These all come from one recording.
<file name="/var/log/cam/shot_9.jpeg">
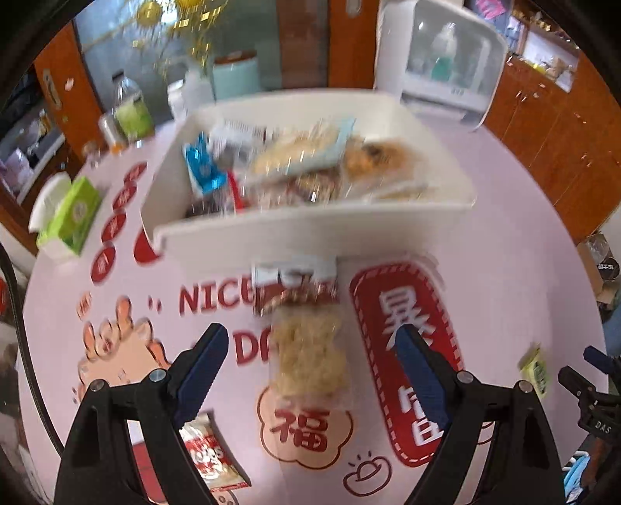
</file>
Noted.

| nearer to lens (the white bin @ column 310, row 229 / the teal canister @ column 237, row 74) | the white bin |
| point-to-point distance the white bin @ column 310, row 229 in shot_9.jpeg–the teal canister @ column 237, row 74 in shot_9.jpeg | 38.1 cm |
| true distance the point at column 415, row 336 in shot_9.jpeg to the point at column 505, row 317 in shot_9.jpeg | 21.6 cm |
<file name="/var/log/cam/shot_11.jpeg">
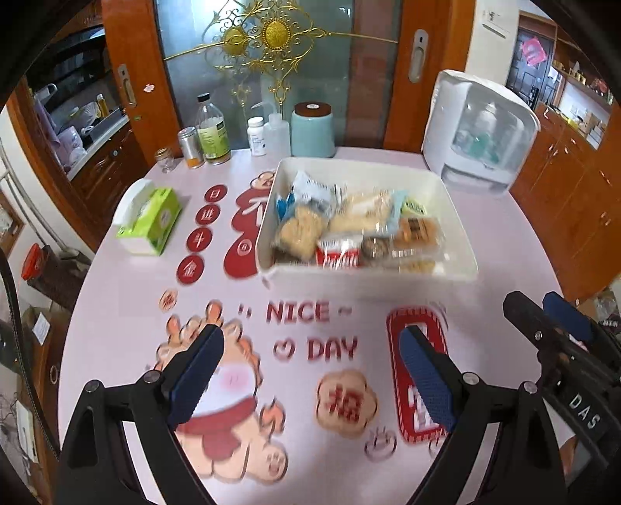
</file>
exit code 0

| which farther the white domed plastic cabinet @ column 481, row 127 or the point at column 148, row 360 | the white domed plastic cabinet @ column 481, row 127 |
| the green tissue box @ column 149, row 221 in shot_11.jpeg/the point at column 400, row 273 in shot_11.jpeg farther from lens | the green tissue box @ column 149, row 221 in shot_11.jpeg |
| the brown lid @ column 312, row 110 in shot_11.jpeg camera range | 46.3 cm |
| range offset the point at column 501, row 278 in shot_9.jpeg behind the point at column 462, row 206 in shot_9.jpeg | 5.8 cm |
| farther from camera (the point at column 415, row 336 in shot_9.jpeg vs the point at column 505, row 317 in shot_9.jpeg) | the point at column 505, row 317 in shot_9.jpeg |
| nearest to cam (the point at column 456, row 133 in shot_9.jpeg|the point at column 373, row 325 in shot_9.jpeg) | the point at column 373, row 325 in shot_9.jpeg |
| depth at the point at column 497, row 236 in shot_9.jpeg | 26.2 cm |
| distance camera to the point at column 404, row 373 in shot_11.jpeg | 28.9 cm |
